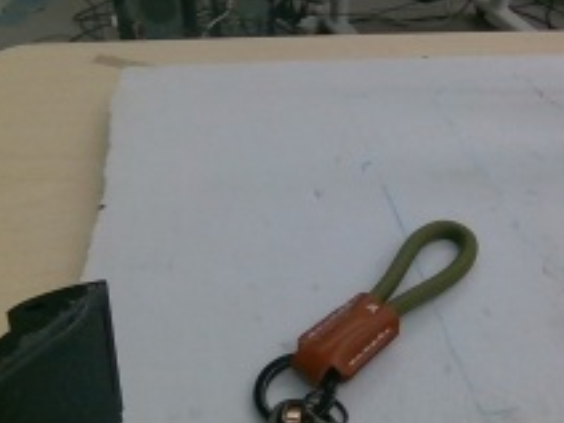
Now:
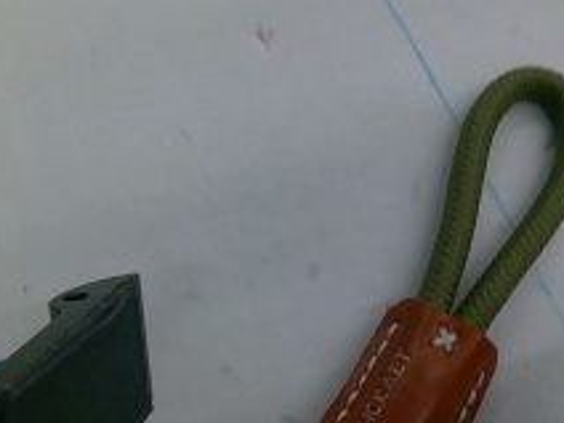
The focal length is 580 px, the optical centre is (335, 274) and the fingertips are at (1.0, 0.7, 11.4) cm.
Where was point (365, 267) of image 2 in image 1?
[343, 291]
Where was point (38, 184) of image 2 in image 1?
[190, 229]
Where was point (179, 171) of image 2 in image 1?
[260, 236]
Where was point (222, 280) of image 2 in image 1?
[268, 282]
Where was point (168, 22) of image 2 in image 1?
[273, 181]
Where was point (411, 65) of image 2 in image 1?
[389, 216]
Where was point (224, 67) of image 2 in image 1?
[295, 202]
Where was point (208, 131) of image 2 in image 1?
[279, 224]
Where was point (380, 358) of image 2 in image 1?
[337, 314]
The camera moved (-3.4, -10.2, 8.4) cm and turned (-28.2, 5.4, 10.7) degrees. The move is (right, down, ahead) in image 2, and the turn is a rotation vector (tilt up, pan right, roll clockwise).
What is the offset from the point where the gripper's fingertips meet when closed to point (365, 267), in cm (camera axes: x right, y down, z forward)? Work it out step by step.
Same point in image 1: (343, 291)
Lens distortion: small
With the camera's turn undone = (343, 291) rotated by (28.2, -5.4, -10.7) degrees = (259, -11)
Parallax in y = -11 - 267 = -278 px
Pixels from centre = -11 - 274 = -285 px
Depth = (focal length * move down - pixels from centre * move ahead) / parallax = (580 * (-10.2) - (-285) * 8.4) / (-278) = (-5916 - (-2394)) / (-278) = -3522 / (-278) = 12.7 cm
Right of the camera = (x - centre x) * depth / focal length = (365 - 335) * 12.7 / 580 = 0.7 cm
Down from the camera = (y - centre y) * depth / focal length = (267 - 274) * 12.7 / 580 = -0.2 cm
From the fingertips = (right, down, depth) - fingertips = (0.7, -0.2, 12.7) - (1.0, 0.7, 11.4) = (-0.3, -0.9, 1.3) cm
Between the fingers? no
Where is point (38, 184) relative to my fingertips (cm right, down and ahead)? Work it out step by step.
Same point in image 1: (190, 229)
Lens distortion: small
With the camera's turn undone = (190, 229) rotated by (28.2, -5.4, -10.7) degrees = (61, -60)
Parallax in y = -60 - 184 = -244 px
Pixels from centre = -60 - 274 = -334 px
Depth = (focal length * move down - pixels from centre * move ahead) / parallax = (580 * (-10.2) - (-334) * 8.4) / (-244) = (-5916 - (-2805.6)) / (-244) = -3110.4 / (-244) = 12.7 cm
Right of the camera = (x - centre x) * depth / focal length = (38 - 335) * 12.7 / 580 = -6.5 cm
Down from the camera = (y - centre y) * depth / focal length = (184 - 274) * 12.7 / 580 = -2.0 cm
From the fingertips = (right, down, depth) - fingertips = (-6.5, -2.0, 12.7) - (1.0, 0.7, 11.4) = (-7.5, -2.7, 1.3) cm
Between the fingers? no
